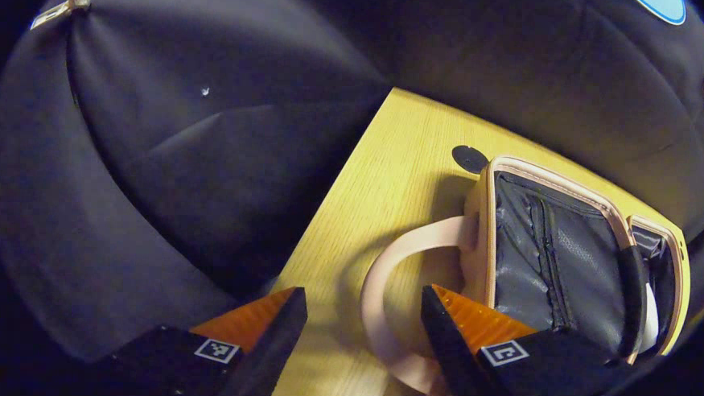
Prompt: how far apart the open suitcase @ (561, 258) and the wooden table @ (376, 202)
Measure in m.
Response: ~0.183 m

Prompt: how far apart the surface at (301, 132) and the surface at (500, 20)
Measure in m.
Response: ~0.323 m

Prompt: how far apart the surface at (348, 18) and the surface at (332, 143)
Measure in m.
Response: ~0.211 m

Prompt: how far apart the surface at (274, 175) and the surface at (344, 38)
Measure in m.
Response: ~0.239 m

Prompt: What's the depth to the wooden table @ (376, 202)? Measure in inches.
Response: 9.3 in or so.

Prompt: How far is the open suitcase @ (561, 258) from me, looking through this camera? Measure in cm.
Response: About 16.7 cm.

